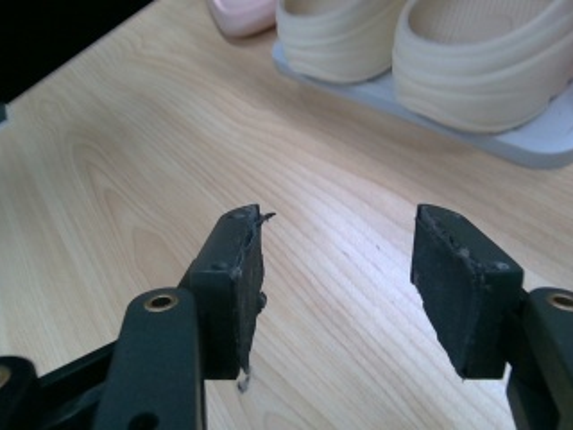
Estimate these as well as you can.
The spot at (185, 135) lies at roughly 318 mm from the camera.
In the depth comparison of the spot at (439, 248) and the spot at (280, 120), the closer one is the spot at (439, 248).
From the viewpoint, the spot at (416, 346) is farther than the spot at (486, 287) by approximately 101 mm.
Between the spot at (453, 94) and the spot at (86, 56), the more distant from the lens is the spot at (86, 56).
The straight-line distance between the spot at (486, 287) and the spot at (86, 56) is 526 mm.
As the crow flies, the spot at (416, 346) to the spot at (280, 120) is 185 mm.
